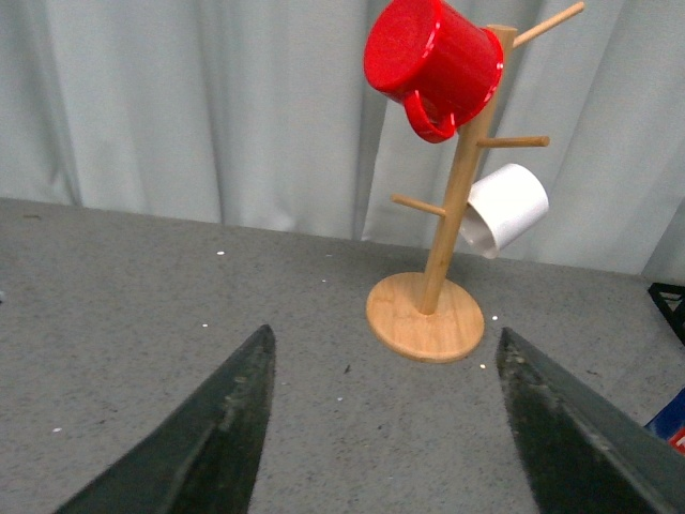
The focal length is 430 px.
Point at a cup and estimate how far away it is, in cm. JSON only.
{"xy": [507, 200], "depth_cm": 38.6}
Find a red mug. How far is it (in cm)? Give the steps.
Pixel: (431, 61)
Endpoints: (393, 99), (469, 22)
Size in the image = √((469 - 393)² + (99 - 22)²) = 108 px
Actual size ≈ 6.8 cm
Depth = focal length · actual size / size in the image = 430 · 6.8 / 108 = 27.1 cm
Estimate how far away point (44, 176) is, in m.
0.577
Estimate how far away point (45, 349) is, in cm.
39.9
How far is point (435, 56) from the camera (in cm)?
26.2
